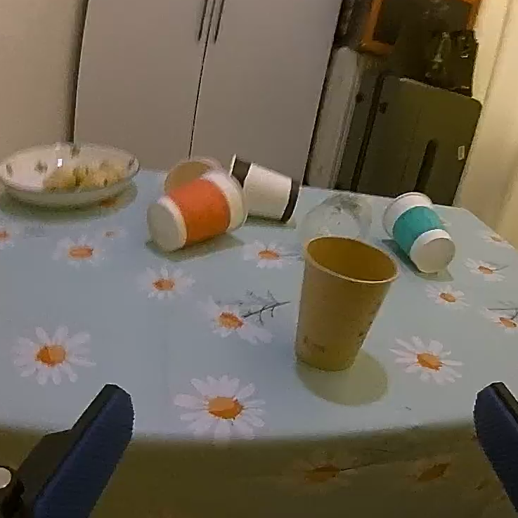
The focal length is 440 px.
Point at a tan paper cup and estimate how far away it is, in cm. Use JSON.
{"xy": [345, 301], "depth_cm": 29.9}
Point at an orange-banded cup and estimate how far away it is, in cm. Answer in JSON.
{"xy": [200, 209], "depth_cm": 44.1}
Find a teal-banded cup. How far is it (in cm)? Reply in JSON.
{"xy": [411, 219], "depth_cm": 53.3}
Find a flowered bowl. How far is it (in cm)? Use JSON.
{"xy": [21, 171], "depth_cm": 51.8}
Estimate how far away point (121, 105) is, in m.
1.570
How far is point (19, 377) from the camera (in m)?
0.249
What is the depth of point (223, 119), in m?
1.708
